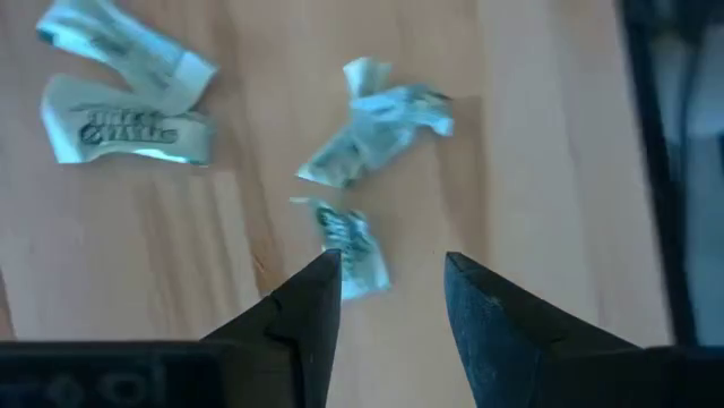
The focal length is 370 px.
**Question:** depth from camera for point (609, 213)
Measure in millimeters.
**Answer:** 210

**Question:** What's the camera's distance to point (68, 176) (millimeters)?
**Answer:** 140

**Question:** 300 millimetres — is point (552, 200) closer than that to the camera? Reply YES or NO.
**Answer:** YES

